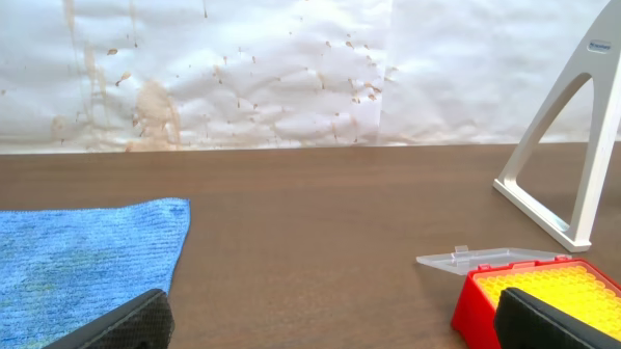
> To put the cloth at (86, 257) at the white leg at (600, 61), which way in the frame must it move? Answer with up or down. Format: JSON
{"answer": "up"}
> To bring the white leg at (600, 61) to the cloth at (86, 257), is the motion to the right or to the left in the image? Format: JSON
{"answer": "left"}
